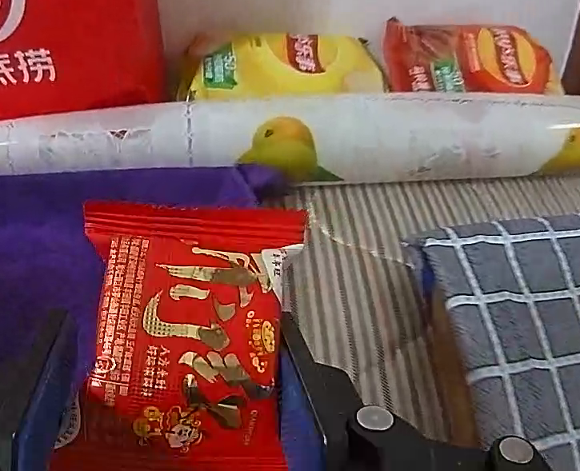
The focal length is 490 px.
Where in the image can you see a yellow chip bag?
(281, 66)

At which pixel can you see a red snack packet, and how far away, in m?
(189, 342), 0.099 m

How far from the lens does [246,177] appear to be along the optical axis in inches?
11.82

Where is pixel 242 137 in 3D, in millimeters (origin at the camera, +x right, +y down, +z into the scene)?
(-29, -61, 302)

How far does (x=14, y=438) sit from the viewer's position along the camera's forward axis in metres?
0.066

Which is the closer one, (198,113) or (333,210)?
(198,113)

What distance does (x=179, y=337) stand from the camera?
0.324 feet

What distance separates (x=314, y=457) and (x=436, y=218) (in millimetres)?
290

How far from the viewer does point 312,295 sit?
30.0cm

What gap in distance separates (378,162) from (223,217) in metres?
0.232

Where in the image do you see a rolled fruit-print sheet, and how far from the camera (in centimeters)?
(321, 142), 31.1 centimeters

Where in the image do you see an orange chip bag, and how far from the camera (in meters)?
[473, 62], 0.400 meters

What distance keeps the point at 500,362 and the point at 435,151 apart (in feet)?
0.521

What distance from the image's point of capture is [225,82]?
359 millimetres

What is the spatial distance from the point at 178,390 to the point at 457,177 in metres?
0.312

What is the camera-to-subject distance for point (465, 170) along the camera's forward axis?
13.83 inches

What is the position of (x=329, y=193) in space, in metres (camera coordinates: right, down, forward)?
(0.029, -0.030, 0.357)

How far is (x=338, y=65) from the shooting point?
0.383 m

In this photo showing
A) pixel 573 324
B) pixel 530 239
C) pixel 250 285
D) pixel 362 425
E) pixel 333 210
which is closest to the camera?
pixel 362 425

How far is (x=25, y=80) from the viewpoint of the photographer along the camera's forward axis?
0.980 ft
